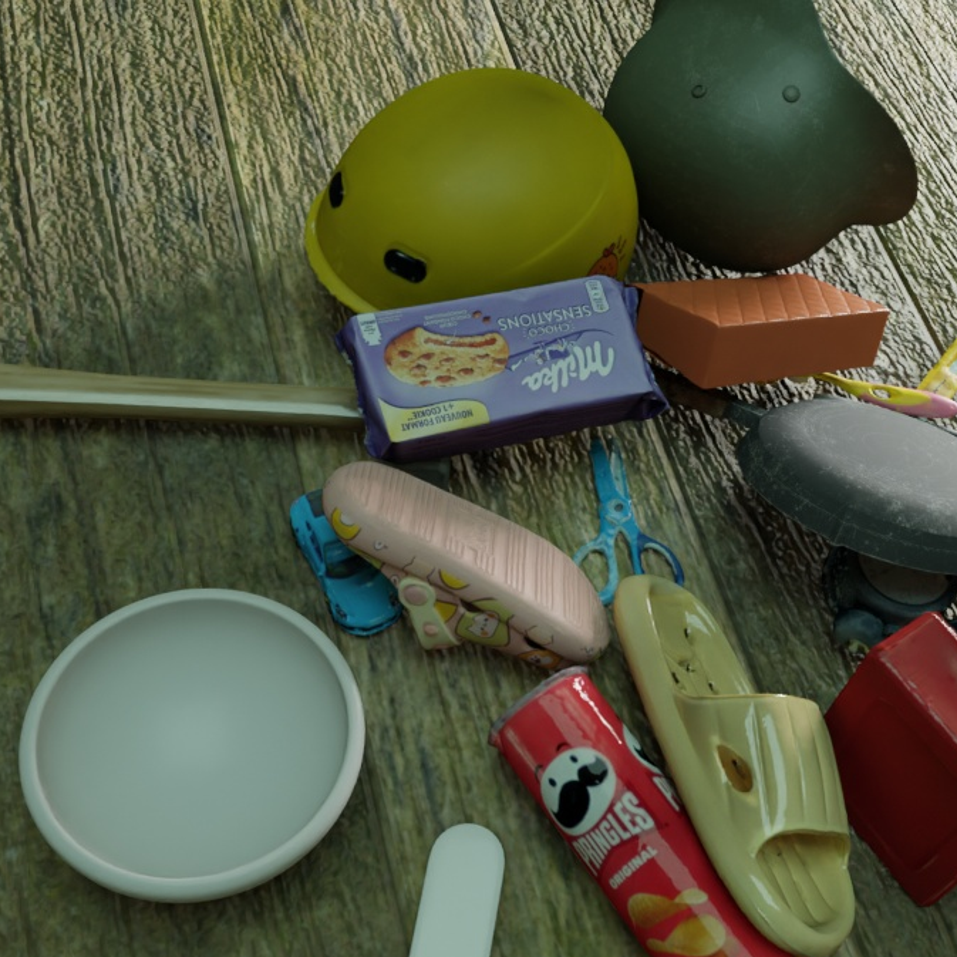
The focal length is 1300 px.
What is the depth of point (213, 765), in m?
0.69
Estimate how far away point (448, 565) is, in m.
0.76
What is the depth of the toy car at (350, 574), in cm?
82.2
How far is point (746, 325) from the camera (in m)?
0.90
